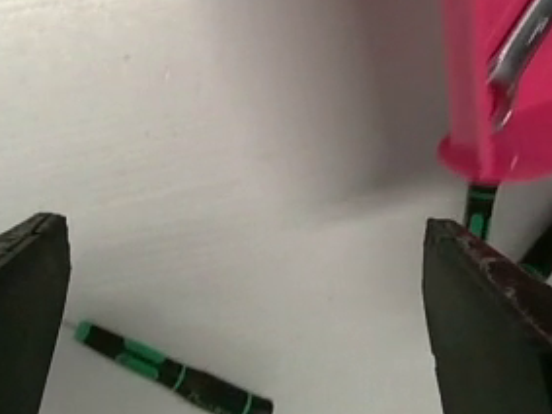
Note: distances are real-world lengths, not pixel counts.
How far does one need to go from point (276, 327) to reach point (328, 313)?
2.8cm

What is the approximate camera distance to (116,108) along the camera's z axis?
336mm

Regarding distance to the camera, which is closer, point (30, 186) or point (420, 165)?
point (30, 186)

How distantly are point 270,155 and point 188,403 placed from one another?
12.3 centimetres

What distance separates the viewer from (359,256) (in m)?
0.390

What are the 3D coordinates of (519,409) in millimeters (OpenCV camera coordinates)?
(29, 24, 92)

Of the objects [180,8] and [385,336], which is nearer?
[180,8]

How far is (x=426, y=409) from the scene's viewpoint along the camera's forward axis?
0.417 meters

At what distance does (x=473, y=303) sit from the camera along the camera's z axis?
11.1 cm

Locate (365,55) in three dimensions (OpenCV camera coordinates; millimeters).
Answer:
(44, -75, 376)

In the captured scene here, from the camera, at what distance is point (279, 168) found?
0.368 metres

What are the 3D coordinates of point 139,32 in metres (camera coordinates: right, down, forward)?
(-0.060, -0.078, 0.335)

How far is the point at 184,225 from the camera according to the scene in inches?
13.96

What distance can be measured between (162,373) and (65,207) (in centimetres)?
8.6

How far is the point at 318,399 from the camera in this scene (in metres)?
0.393

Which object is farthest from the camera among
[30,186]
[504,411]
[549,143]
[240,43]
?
[240,43]

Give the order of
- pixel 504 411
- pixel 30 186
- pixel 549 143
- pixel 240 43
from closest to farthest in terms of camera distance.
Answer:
pixel 504 411 < pixel 549 143 < pixel 30 186 < pixel 240 43

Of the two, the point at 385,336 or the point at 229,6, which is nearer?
the point at 229,6

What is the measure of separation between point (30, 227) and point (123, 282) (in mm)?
217

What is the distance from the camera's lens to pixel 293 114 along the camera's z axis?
0.367 m

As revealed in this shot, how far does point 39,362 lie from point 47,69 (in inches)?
8.46

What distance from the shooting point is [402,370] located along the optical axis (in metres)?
0.408

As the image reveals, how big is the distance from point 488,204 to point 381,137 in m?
0.069
